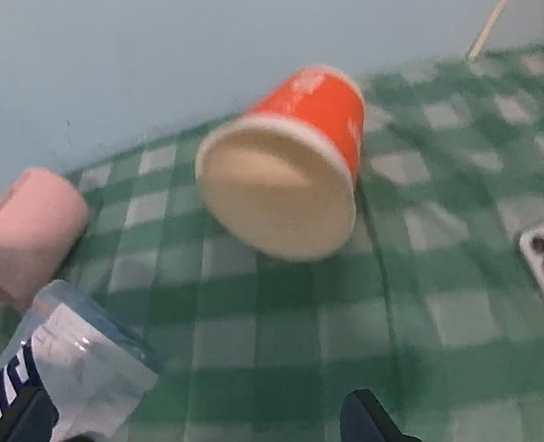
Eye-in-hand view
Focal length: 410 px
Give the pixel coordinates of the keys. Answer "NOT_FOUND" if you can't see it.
NOT_FOUND
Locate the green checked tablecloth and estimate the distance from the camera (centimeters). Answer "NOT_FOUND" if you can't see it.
(278, 421), 18 cm
